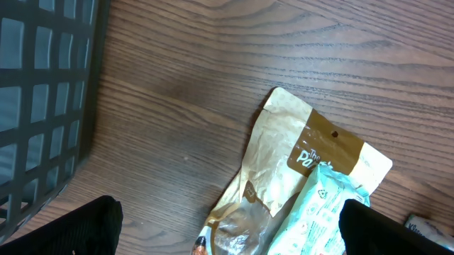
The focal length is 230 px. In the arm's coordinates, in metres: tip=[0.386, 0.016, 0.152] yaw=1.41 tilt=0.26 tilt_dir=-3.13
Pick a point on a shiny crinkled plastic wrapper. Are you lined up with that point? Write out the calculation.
Shiny crinkled plastic wrapper: pixel (296, 140)
Spot straight below the gripper: (233, 131)
Error right in the image ~ 0.061 m
Error up in the image ~ -0.002 m
Image right, in the arm's axes = (cos(yaw), sin(yaw)) = (cos(1.41), sin(1.41)) = (0.160, 0.987)
Image up, in the arm's axes = (-sin(yaw), cos(yaw)) = (-0.987, 0.160)
Move = error right * image right + error up * image up = 0.061 * (0.160, 0.987) + (-0.002) * (-0.987, 0.160) = (0.012, 0.060) m
Goal = tip + move = (0.386, 0.016) + (0.012, 0.060) = (0.398, 0.076) m
Length of the move = sqrt(0.012**2 + 0.060**2) = 0.061 m
Lined up (within 0.02 m)? 0.061 >= 0.02, so no
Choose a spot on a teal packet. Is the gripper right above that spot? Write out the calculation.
Teal packet: pixel (308, 234)
Spot straight below the gripper: (233, 131)
Error right in the image ~ 0.072 m
Error up in the image ~ -0.088 m
Image right, in the arm's axes = (cos(yaw), sin(yaw)) = (cos(1.41), sin(1.41)) = (0.160, 0.987)
Image up, in the arm's axes = (-sin(yaw), cos(yaw)) = (-0.987, 0.160)
Move = error right * image right + error up * image up = 0.072 * (0.160, 0.987) + (-0.088) * (-0.987, 0.160) = (0.098, 0.057) m
Goal = tip + move = (0.386, 0.016) + (0.098, 0.057) = (0.484, 0.073) m
Length of the move = sqrt(0.098**2 + 0.057**2) = 0.113 m
Lined up (within 0.02 m)? 0.113 >= 0.02, so no
